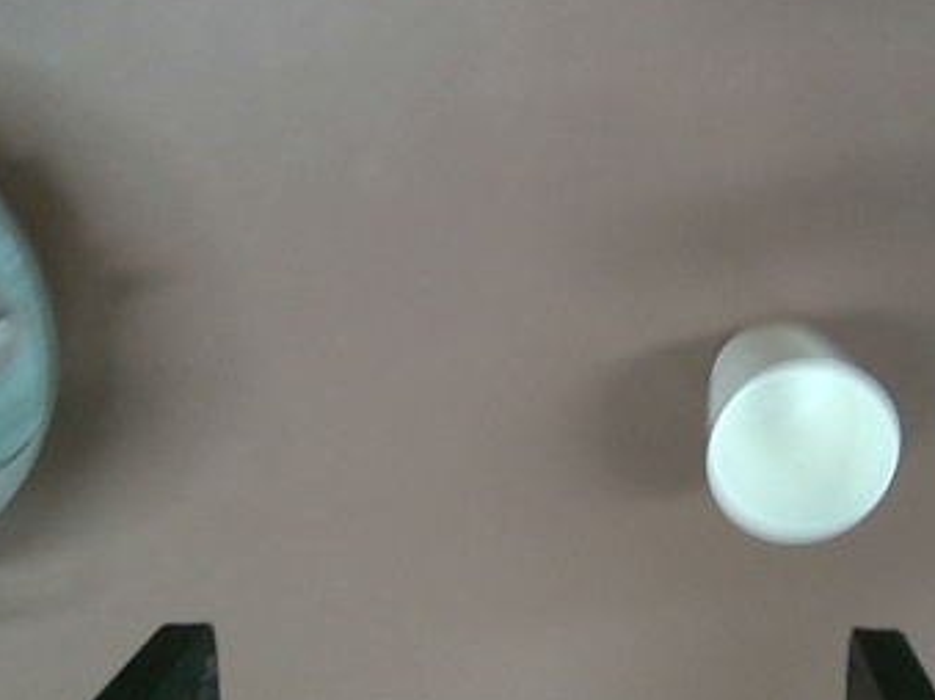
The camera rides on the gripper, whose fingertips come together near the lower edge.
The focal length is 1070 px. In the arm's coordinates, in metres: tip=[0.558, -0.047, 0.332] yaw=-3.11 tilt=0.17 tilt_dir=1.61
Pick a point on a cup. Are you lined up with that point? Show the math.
Cup: pixel (801, 428)
Where the gripper would land: (574, 229)
Offset right in the picture ≈ 0.092 m
Offset up in the picture ≈ -0.067 m
Picture right, in the arm's axes = (cos(yaw), sin(yaw)) = (cos(-3.11), sin(-3.11)) = (-1.000, -0.032)
Picture up, in the arm's axes = (-sin(yaw), cos(yaw)) = (0.032, -1.000)
Move = offset right · picture right + offset up · picture up = 0.092 · (-1.000, -0.032) + (-0.067) · (0.032, -1.000) = (-0.094, 0.064) m
Goal = tip + move = (0.558, -0.047) + (-0.094, 0.064) = (0.464, 0.017) m
Distance to move = √((-0.094)² + 0.064²) = 0.114 m
Lined up (within 0.02 m)? 0.114 ≥ 0.02, so no
